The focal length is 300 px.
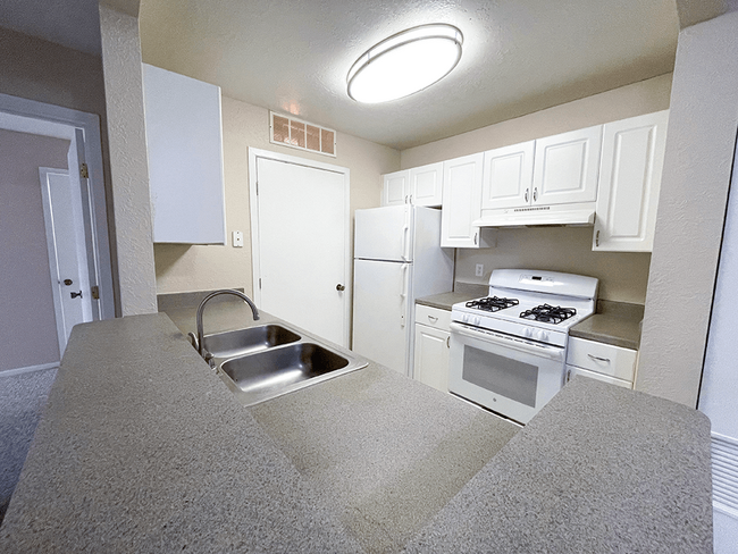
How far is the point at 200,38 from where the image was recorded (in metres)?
1.52

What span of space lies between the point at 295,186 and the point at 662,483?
256 centimetres

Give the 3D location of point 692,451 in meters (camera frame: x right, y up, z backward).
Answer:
(0.50, -0.27, -0.46)

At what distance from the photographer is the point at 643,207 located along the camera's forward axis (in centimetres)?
167

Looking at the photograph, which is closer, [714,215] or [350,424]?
[350,424]

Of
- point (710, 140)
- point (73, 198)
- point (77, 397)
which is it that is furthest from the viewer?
point (73, 198)

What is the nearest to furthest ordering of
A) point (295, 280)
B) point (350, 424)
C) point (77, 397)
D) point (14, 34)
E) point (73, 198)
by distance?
point (77, 397) → point (350, 424) → point (14, 34) → point (73, 198) → point (295, 280)

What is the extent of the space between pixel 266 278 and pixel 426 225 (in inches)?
54.5

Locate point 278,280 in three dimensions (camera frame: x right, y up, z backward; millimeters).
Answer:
(-751, -33, -2504)

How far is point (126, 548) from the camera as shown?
26 centimetres

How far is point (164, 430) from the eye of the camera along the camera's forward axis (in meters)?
0.44

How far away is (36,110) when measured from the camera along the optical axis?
151 centimetres

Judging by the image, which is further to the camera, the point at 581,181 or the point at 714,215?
the point at 581,181

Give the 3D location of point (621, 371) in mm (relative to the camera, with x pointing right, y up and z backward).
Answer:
(1285, -482, -1531)

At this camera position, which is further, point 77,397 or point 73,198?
point 73,198

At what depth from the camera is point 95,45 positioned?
5.12 ft

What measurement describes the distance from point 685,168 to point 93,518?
5.98ft

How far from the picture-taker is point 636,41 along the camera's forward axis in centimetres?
148

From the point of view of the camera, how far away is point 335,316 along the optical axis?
2.87 metres

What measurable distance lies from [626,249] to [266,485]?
84.7 inches

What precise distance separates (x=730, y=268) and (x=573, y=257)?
1086mm

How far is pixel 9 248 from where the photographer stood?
269cm

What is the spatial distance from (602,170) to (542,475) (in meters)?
1.99
